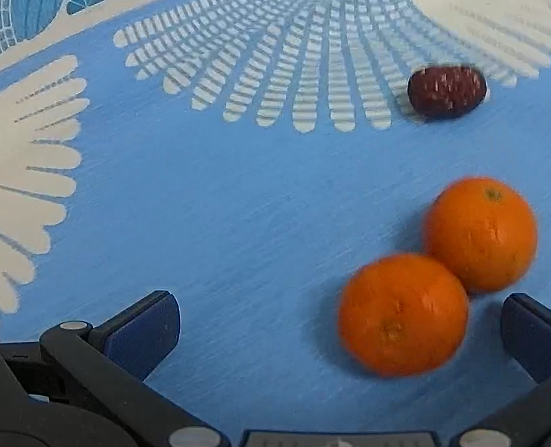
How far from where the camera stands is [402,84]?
205mm

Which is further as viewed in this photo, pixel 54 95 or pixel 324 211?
pixel 54 95

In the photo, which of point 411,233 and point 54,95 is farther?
point 54,95

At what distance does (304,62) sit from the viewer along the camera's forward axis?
0.223 meters

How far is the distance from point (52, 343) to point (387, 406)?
9.6 centimetres

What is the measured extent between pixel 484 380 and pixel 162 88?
18.8 centimetres

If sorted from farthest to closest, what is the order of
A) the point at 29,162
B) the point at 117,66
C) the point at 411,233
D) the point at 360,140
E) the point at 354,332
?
the point at 117,66 > the point at 29,162 > the point at 360,140 > the point at 411,233 > the point at 354,332

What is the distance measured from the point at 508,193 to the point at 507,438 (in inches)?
3.86

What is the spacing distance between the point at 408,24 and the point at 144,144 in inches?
5.54

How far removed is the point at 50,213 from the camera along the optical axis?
0.668 feet

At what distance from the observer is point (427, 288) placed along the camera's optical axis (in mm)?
128

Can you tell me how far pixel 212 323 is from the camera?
0.543 feet

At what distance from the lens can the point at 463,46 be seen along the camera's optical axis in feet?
0.694

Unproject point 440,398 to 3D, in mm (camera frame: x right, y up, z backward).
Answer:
(48, -54, -136)

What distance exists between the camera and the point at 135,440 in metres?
0.068

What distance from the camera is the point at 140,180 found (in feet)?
0.669

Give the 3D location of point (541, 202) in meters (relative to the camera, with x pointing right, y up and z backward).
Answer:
(0.096, 0.006, -0.162)
